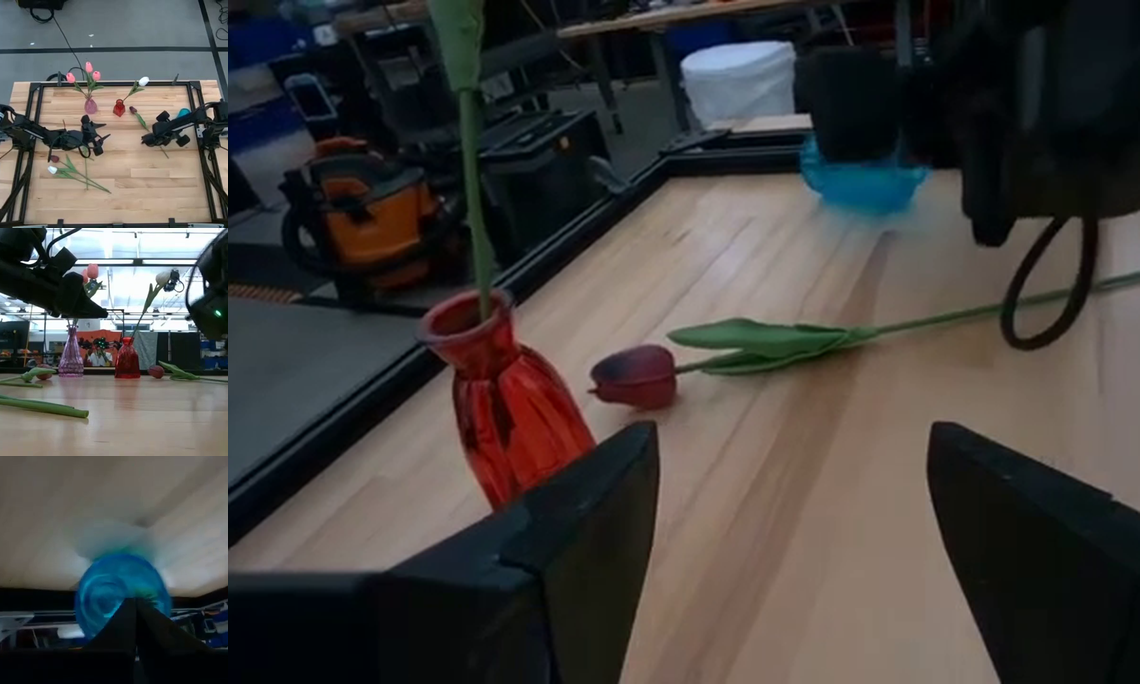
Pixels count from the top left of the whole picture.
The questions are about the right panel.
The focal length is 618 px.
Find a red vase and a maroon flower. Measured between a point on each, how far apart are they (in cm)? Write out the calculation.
Red vase: at (506, 411), depth: about 24.1 cm
Maroon flower: at (641, 373), depth: about 32.0 cm
Difference across the image: about 4.1 cm
Depth difference = 32.0 - 24.1 = 7.9 cm
Distance = sqrt(difference across the image^2 + depth difference^2) = sqrt(4.1^2 + 7.9^2) = 8.9 cm
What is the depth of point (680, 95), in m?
2.93
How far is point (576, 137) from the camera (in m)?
2.20
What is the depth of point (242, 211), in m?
3.57
